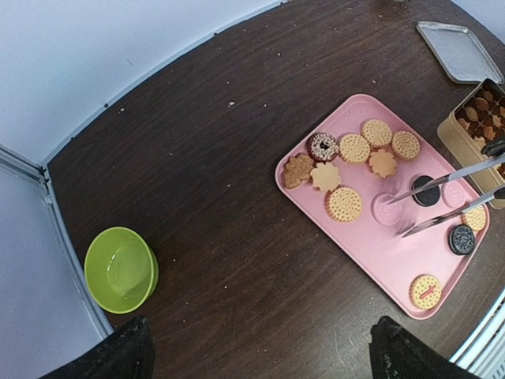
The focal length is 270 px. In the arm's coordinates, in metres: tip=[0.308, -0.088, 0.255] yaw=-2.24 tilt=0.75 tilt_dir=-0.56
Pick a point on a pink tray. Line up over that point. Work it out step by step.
Pink tray: pixel (393, 260)
Going straight down, the gripper lands at: (281, 298)
Offset right in the image ≈ 0.154 m
Offset up in the image ≈ 0.044 m
Image right, in the arm's axes = (cos(yaw), sin(yaw)) = (cos(-2.24), sin(-2.24)) = (-0.620, -0.784)
Image up, in the arm's axes = (-sin(yaw), cos(yaw)) = (0.784, -0.620)
Move = offset right × image right + offset up × image up = 0.154 × (-0.620, -0.784) + 0.044 × (0.784, -0.620) = (-0.061, -0.148) m
Target = tip + move = (0.308, -0.088) + (-0.061, -0.148) = (0.247, -0.236) m
Distance to move = √((-0.061)² + (-0.148)²) = 0.160 m
Already lined up (within 0.02 m)? 0.160 ≥ 0.02, so no
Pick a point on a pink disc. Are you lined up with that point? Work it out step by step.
Pink disc: pixel (387, 213)
Going straight down, the gripper lands at: (281, 298)
Offset right in the image ≈ 0.148 m
Offset up in the image ≈ 0.108 m
Image right, in the arm's axes = (cos(yaw), sin(yaw)) = (cos(-2.24), sin(-2.24)) = (-0.620, -0.784)
Image up, in the arm's axes = (-sin(yaw), cos(yaw)) = (0.784, -0.620)
Move = offset right × image right + offset up × image up = 0.148 × (-0.620, -0.784) + 0.108 × (0.784, -0.620) = (-0.007, -0.183) m
Target = tip + move = (0.308, -0.088) + (-0.007, -0.183) = (0.301, -0.271) m
Distance to move = √((-0.007)² + (-0.183)²) = 0.183 m
Lined up (within 0.02 m)? 0.183 ≥ 0.02, so no
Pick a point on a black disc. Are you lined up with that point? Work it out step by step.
Black disc: pixel (461, 237)
Going straight down, the gripper lands at: (281, 298)
Offset right in the image ≈ 0.269 m
Offset up in the image ≈ 0.066 m
Image right, in the arm's axes = (cos(yaw), sin(yaw)) = (cos(-2.24), sin(-2.24)) = (-0.620, -0.784)
Image up, in the arm's axes = (-sin(yaw), cos(yaw)) = (0.784, -0.620)
Move = offset right × image right + offset up × image up = 0.269 × (-0.620, -0.784) + 0.066 × (0.784, -0.620) = (-0.115, -0.252) m
Target = tip + move = (0.308, -0.088) + (-0.115, -0.252) = (0.193, -0.340) m
Distance to move = √((-0.115)² + (-0.252)²) = 0.277 m
Lined up (within 0.02 m)? 0.277 ≥ 0.02, so no
